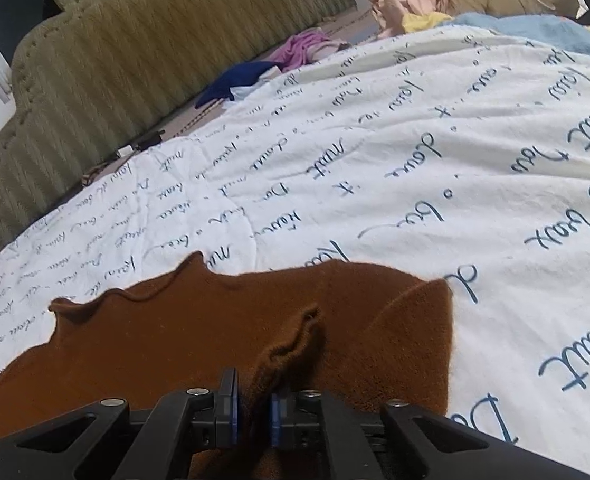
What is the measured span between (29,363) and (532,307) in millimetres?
383

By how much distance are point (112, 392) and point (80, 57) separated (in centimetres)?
126.3

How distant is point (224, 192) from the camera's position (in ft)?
1.293

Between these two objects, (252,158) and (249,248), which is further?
(252,158)

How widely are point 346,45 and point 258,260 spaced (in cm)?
92.7

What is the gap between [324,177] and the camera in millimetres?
318

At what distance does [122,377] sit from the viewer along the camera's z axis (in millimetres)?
224

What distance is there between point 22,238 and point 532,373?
0.802 m

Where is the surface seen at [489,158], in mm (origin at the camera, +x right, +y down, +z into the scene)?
(126, -54, 227)

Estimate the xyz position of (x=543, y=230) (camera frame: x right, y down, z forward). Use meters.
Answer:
(0.129, -0.008, 0.173)

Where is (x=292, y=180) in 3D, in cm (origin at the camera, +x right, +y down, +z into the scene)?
(-0.2, -5.2, 34.1)

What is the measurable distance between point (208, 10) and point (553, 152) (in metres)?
1.547

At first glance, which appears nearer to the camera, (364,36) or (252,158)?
(252,158)

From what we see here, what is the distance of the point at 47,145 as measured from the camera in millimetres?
1045

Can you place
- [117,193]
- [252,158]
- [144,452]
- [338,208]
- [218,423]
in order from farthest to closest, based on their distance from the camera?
1. [117,193]
2. [252,158]
3. [338,208]
4. [218,423]
5. [144,452]

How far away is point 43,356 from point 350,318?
278 millimetres

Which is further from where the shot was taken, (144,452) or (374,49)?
(374,49)

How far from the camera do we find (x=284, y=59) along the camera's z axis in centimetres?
104.8

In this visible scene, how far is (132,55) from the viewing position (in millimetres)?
1198

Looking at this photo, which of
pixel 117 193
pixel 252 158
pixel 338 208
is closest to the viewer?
pixel 338 208

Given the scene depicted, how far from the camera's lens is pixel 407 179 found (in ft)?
0.846

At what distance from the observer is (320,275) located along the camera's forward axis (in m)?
0.218

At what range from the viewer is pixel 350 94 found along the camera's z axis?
420mm
